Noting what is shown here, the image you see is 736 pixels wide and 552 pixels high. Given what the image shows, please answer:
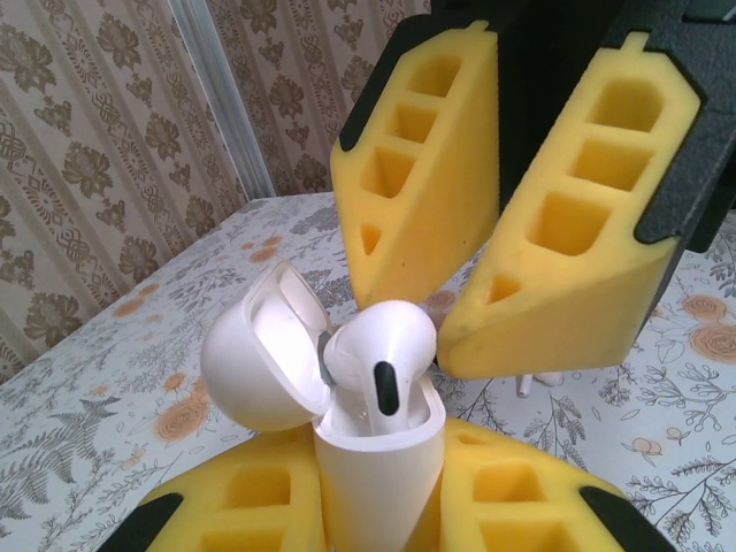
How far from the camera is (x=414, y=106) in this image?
92 mm

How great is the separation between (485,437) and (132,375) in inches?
17.28

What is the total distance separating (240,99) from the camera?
0.788m

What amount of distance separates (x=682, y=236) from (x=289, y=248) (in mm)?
561

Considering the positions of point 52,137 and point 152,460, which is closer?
point 152,460

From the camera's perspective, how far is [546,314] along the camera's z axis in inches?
2.79

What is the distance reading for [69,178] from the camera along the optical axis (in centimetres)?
56.1

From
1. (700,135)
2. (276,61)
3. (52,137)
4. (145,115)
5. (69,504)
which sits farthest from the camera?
(276,61)

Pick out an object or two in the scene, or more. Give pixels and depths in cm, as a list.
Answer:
- white charging case (380, 489): 6.4 cm
- white earbud (385, 351): 7.0 cm

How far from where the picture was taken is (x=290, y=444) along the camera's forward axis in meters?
0.079

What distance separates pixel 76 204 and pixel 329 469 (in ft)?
2.084

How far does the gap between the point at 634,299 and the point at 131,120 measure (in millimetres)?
727

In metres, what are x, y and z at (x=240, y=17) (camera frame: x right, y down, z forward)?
(-0.210, -0.415, 0.711)

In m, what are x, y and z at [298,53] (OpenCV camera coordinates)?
(-0.117, -0.356, 0.710)

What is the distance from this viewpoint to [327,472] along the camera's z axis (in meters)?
0.067

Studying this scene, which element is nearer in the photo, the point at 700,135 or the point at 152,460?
the point at 700,135

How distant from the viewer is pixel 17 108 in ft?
1.671

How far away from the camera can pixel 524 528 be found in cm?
5.7
